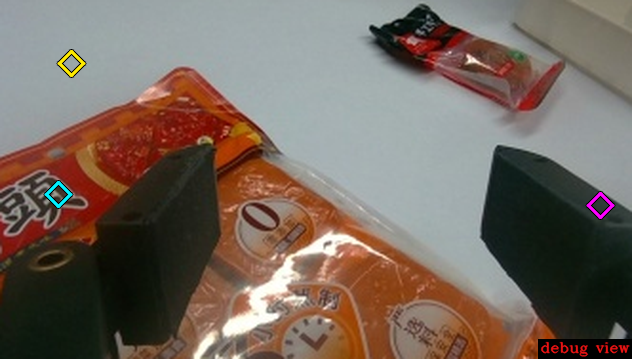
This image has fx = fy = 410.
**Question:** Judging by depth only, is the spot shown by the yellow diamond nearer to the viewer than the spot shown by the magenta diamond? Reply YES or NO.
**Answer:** NO

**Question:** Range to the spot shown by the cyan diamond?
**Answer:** Looks like 19.1 centimetres.

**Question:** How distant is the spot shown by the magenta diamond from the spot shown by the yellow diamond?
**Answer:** Just about 30.3 centimetres.

